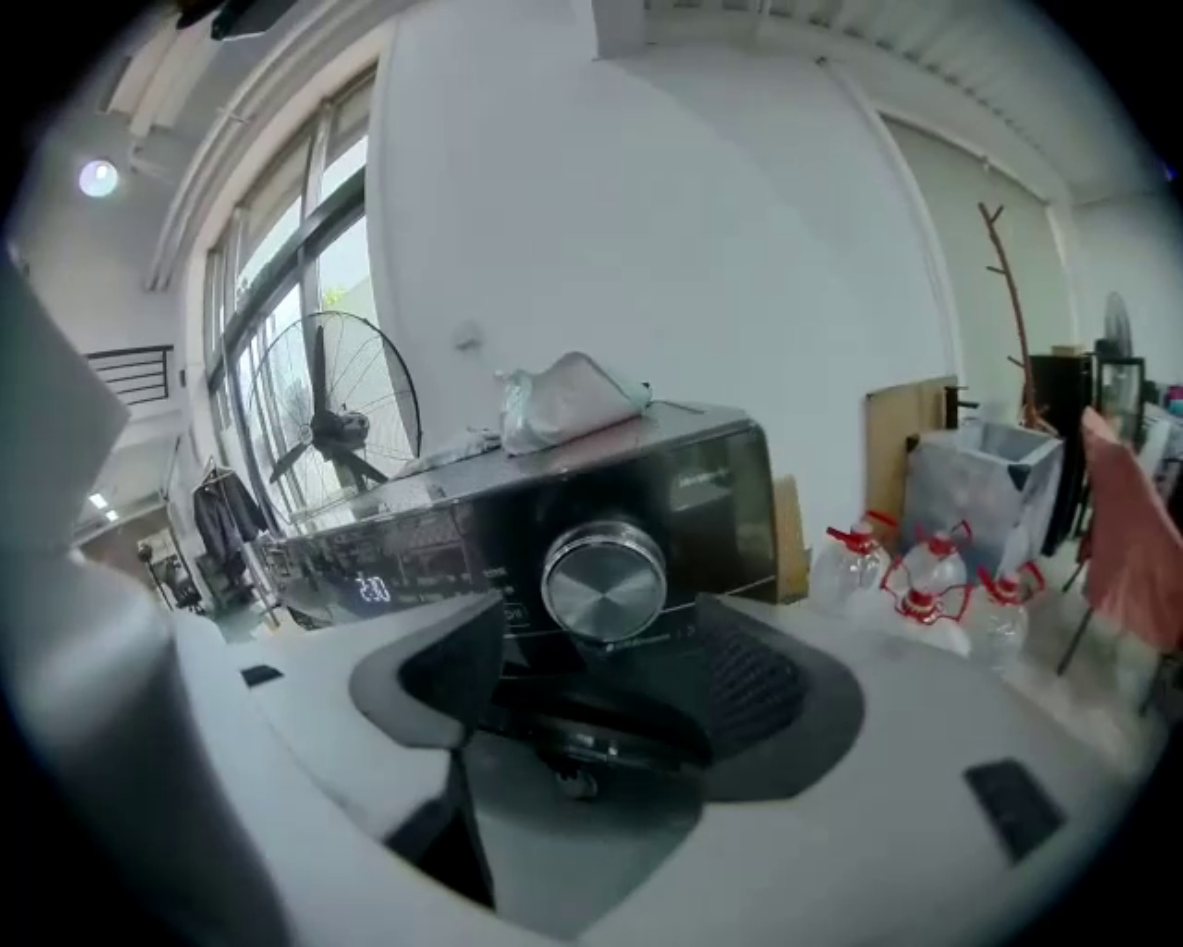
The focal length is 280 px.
The round silver dial less wide than 5 inches?
=> yes
Which one is closer up, the standing fan or the washing machine?
=> washing machine
Is the crumpled plastic bag or the round silver dial the nearer one?
=> round silver dial
